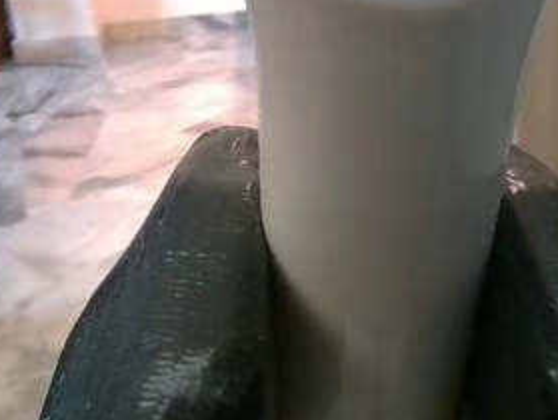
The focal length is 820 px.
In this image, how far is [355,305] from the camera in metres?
0.07

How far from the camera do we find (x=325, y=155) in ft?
0.20

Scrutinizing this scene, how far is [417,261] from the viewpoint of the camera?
0.219ft

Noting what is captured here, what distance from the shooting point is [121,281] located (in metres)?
0.07

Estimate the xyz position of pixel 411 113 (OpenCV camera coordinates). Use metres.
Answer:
(0.010, -0.007, 0.059)

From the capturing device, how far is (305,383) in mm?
77

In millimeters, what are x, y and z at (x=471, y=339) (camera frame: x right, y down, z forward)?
(18, 12, 79)

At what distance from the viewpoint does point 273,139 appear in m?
0.07

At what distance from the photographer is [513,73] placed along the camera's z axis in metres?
0.07

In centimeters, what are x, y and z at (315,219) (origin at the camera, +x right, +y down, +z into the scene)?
(0.3, 0.1, 6.5)

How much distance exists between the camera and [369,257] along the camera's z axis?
0.217 ft

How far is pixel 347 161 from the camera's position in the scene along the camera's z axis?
2.42 inches
